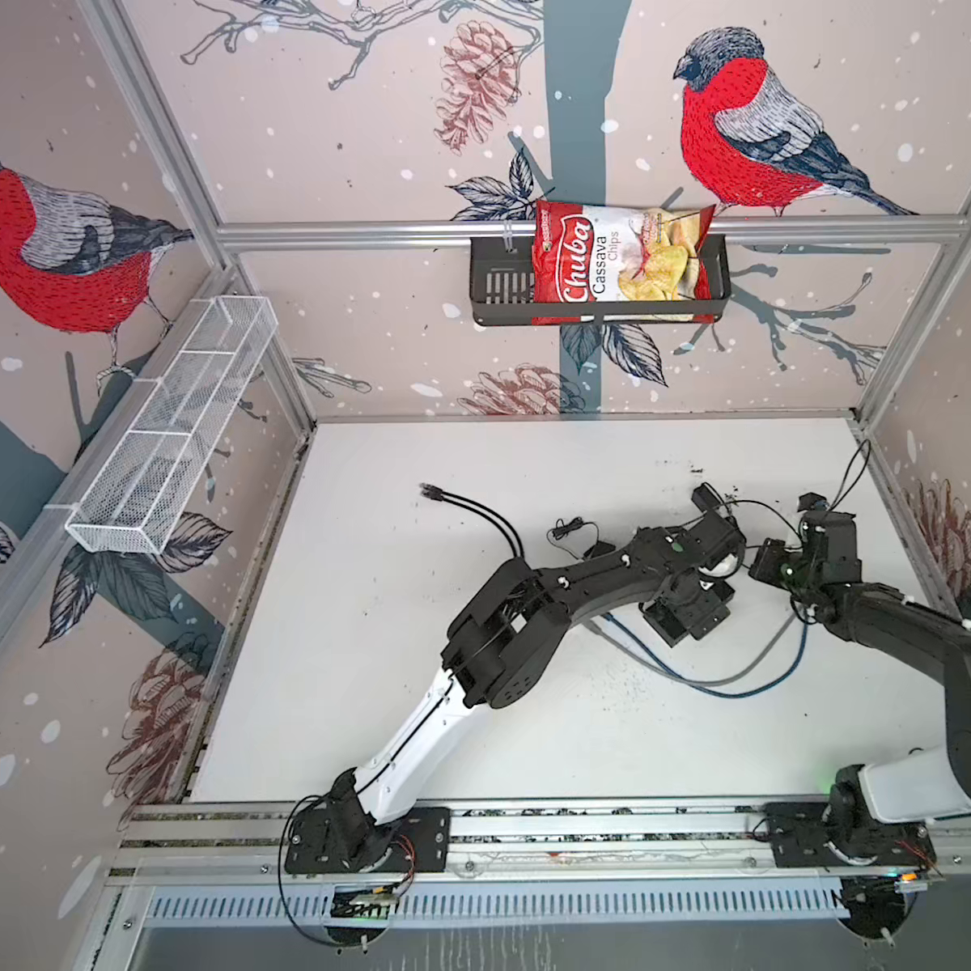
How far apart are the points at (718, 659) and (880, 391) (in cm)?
70.3
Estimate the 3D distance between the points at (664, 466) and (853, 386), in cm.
45.7
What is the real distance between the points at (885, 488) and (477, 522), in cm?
80.5
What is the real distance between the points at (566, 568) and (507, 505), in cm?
49.1
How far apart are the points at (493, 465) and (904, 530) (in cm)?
78.1
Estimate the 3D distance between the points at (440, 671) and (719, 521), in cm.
40.1
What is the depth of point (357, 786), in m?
0.643
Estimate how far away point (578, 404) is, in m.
1.273
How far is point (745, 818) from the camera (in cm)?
78.6
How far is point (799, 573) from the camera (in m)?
0.801
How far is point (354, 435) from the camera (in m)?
1.263
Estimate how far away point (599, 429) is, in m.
1.294
